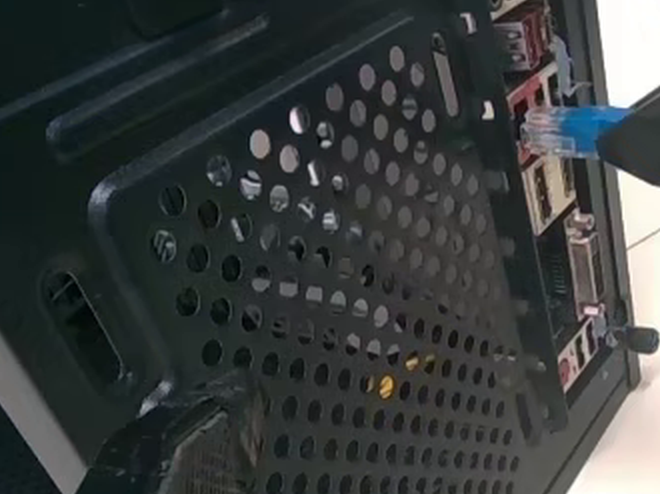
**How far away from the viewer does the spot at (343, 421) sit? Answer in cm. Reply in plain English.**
16.4 cm from the camera.

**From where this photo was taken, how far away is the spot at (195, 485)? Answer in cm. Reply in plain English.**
Around 8.0 cm.

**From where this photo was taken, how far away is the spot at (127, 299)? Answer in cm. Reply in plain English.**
Its depth is about 12.5 cm.

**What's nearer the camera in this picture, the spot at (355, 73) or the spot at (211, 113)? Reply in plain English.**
The nearer one is the spot at (211, 113).

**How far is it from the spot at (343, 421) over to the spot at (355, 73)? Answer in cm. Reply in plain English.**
Close to 7.0 cm.

